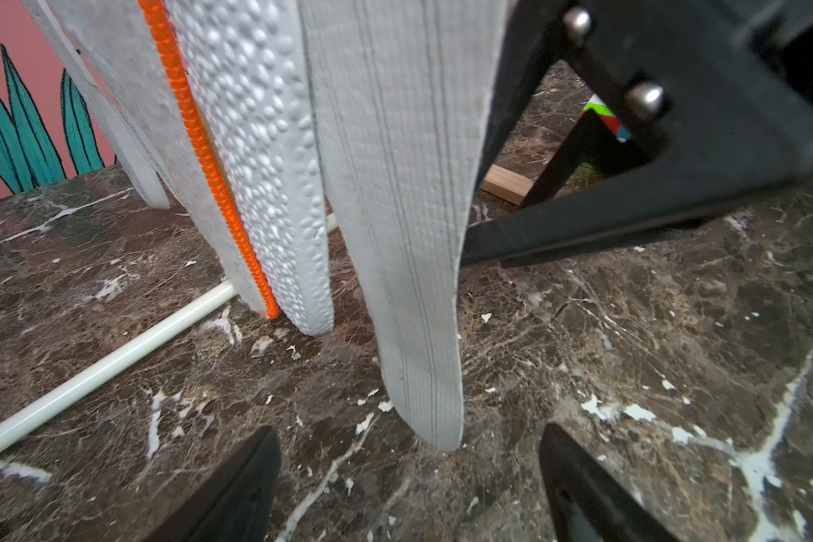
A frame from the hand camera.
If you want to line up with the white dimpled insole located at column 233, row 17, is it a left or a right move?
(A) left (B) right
A

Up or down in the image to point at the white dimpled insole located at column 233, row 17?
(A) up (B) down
A

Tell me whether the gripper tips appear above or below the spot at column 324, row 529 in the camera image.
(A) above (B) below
A

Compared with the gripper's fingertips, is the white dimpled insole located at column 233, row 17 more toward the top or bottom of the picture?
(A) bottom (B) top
B

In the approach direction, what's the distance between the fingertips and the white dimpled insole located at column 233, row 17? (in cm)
1.2 cm

